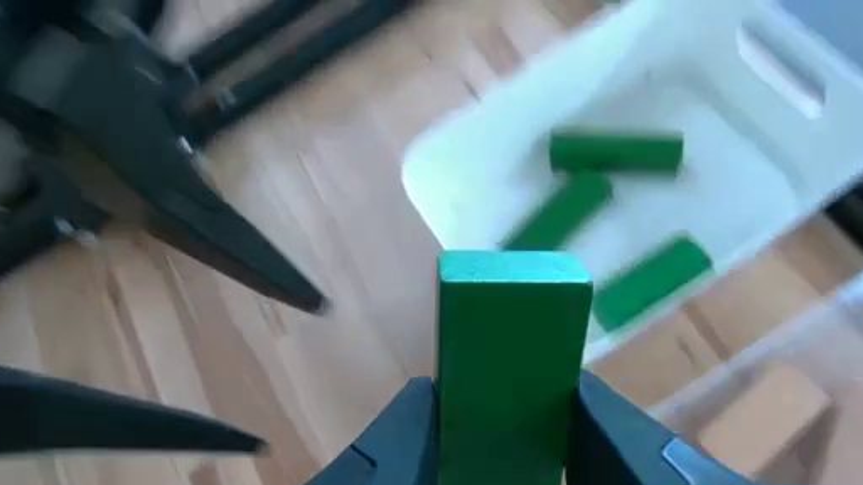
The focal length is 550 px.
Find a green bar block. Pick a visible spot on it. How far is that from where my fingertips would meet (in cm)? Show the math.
Where the fingertips would meet: at (493, 397), depth ≈ 10.9 cm
Green bar block: at (584, 194), depth ≈ 32.4 cm
Forward = object depth - fingertip depth = 32.4 - 10.9 = 21.5 cm
Right of the fingertips ≈ 7.5 cm
Down from the fingertips ≈ -8.4 cm
Distance = √(forward² + right² + down²) = √(21.5² + 7.5² + (-8.4)²) = 24.3 cm
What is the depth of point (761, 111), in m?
0.303
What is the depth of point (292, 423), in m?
0.341
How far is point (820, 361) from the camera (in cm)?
28.4
